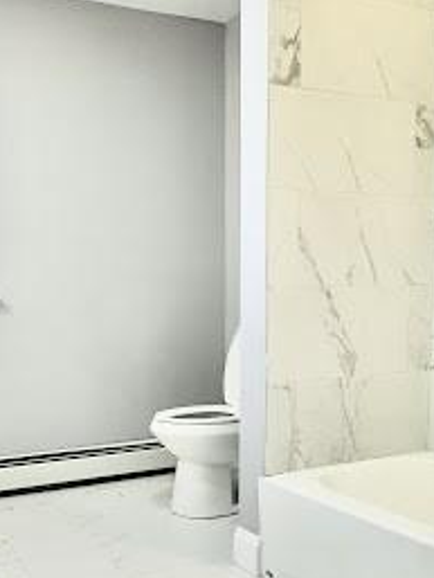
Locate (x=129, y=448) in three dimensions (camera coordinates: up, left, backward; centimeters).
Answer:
(-80, 44, -290)

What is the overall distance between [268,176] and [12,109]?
4.66 ft

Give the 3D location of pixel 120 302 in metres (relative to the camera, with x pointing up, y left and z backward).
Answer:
(-0.08, 0.49, -2.98)

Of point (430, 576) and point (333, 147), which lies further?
point (333, 147)

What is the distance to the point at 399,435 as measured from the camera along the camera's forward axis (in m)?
2.21

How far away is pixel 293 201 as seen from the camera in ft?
6.47

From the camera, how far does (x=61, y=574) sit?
1.79 meters

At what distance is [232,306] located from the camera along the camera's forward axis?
10.7 feet

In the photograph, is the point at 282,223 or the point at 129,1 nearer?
the point at 282,223

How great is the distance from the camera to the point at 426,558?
140 centimetres

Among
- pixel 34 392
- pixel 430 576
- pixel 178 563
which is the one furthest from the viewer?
pixel 34 392

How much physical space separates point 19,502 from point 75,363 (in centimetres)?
72

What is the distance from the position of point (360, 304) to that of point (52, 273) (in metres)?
1.41

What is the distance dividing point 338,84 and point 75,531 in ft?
5.80

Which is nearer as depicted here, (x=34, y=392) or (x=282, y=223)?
(x=282, y=223)

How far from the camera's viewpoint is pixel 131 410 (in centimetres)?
296

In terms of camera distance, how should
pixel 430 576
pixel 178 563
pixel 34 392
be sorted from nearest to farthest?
1. pixel 430 576
2. pixel 178 563
3. pixel 34 392

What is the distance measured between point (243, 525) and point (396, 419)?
65cm

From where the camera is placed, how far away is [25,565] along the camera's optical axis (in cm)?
184

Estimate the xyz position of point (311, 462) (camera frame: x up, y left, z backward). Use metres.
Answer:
(-0.57, -0.29, -1.99)

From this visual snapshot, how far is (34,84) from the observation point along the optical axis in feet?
9.23

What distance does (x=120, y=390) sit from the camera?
9.65 feet

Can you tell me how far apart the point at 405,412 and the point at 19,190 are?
185cm
